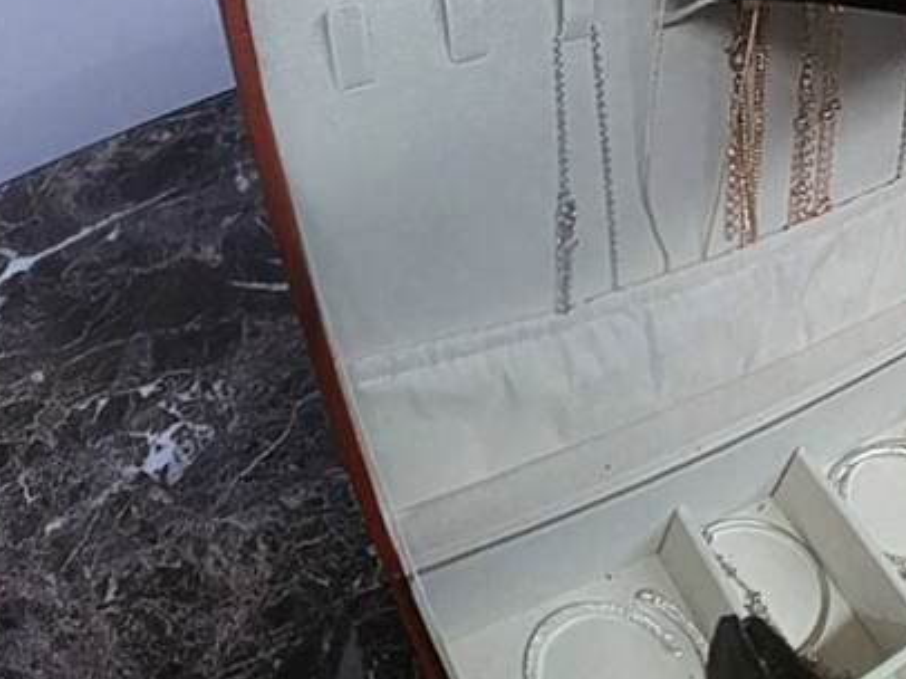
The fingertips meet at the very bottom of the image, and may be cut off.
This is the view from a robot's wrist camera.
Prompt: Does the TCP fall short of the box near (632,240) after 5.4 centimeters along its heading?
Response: yes

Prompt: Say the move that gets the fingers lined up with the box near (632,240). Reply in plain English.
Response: Adjust 2.6 centimeters right and 0.9 centimeters up.

